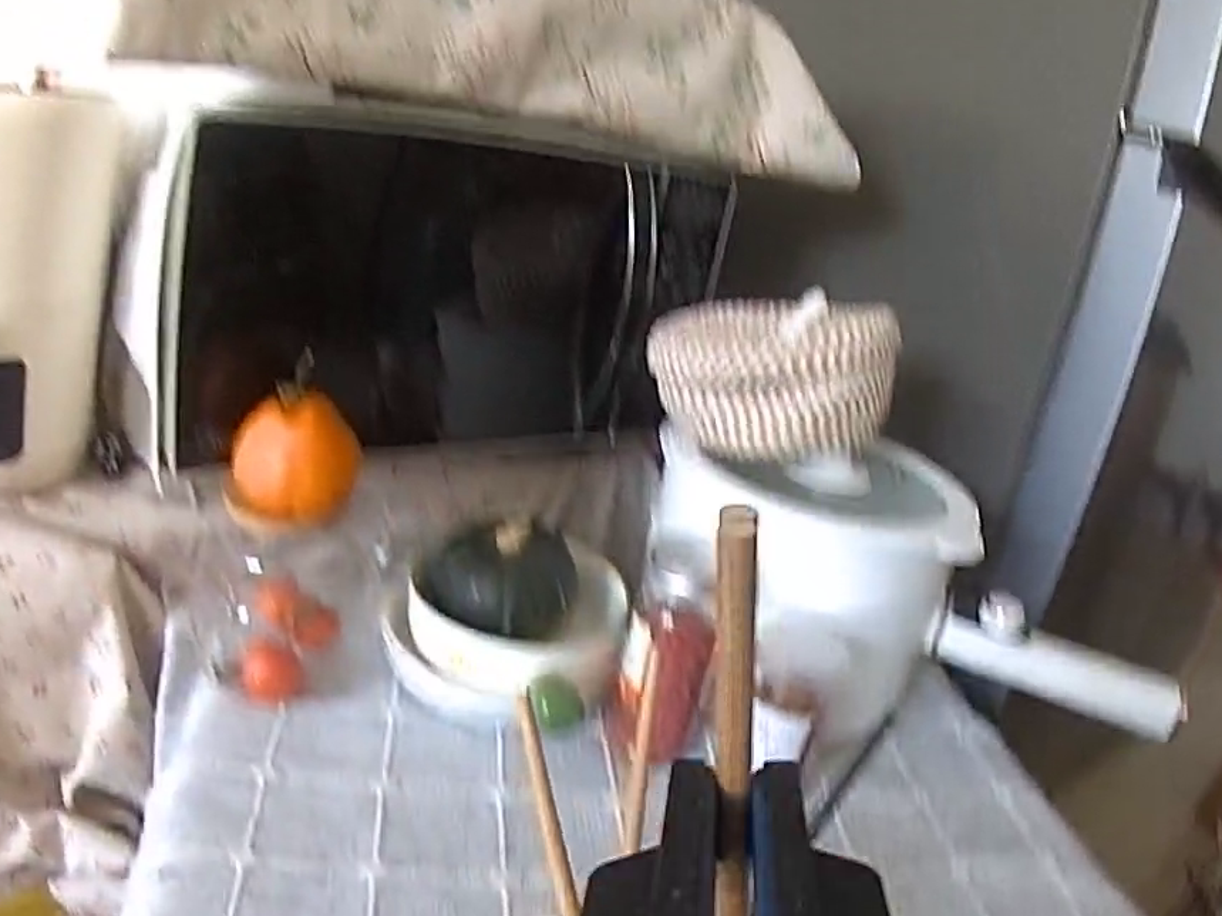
To grasp the squash located at column 504, row 575, the gripper must open about 9 centimeters.
Of the squash located at column 504, row 575 and the wooden chopstick located at column 726, row 670, the one farther from the camera is the squash.
